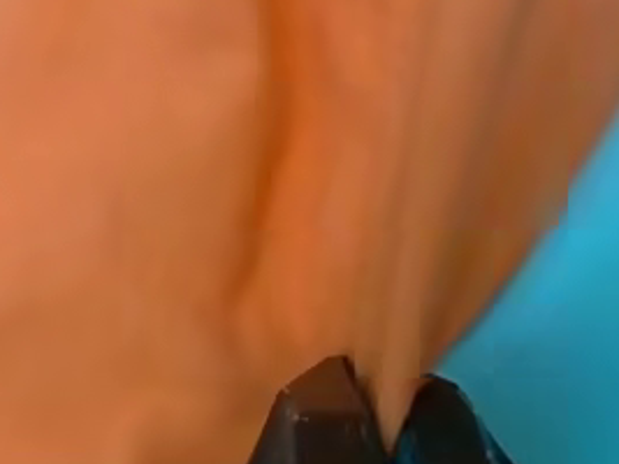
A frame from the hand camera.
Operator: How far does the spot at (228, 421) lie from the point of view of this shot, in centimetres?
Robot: 9.6 cm
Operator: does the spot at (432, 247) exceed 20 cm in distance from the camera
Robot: nope
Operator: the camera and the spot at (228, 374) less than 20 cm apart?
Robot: yep
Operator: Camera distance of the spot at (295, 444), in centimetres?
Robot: 7.4 cm
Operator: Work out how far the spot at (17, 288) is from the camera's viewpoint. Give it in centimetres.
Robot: 9.9 cm
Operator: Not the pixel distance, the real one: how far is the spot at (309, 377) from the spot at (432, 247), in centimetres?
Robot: 1.7 cm
